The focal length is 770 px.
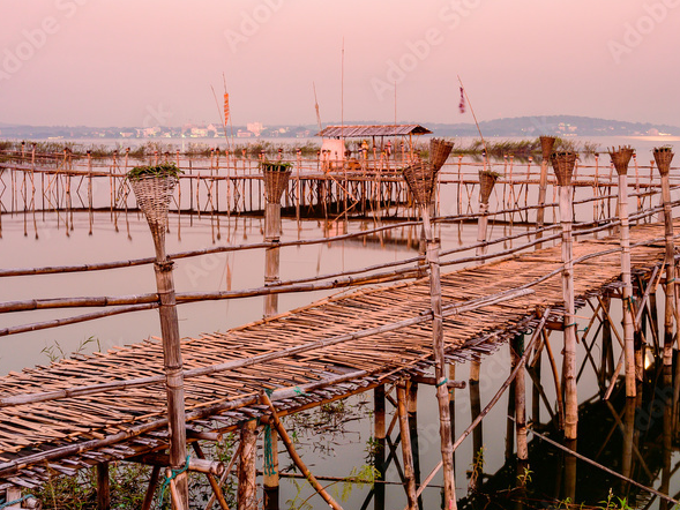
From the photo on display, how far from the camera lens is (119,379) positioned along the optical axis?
4575 millimetres

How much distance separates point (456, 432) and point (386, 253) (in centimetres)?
1049

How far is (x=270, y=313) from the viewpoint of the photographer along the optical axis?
6.52 meters

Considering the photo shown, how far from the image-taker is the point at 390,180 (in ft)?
74.9

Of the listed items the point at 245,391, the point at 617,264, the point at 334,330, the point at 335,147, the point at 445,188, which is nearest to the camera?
the point at 245,391

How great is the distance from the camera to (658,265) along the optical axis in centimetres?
876

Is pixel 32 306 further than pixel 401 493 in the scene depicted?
No

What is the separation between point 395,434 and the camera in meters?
7.63

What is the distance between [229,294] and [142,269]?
13.5 metres

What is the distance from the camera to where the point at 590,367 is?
1058cm

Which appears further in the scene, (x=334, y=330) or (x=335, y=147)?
(x=335, y=147)

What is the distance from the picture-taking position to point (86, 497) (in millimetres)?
5821

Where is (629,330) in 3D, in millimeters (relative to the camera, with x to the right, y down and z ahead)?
(2934, 762, 7816)

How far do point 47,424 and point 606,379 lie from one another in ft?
24.7

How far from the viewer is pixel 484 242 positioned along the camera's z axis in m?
6.68

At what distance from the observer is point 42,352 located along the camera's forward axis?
10275mm

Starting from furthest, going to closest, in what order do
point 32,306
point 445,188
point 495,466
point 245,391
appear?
point 445,188 > point 495,466 > point 245,391 > point 32,306

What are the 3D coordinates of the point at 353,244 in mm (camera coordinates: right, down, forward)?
(360, -290, 19774)

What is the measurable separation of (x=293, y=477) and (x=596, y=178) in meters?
16.2

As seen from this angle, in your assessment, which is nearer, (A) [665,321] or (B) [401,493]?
(B) [401,493]

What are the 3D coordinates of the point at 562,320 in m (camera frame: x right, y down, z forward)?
(1.95, 0.57, 6.78)

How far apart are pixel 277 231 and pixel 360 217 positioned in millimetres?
16918

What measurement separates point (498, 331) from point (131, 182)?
3.56 m
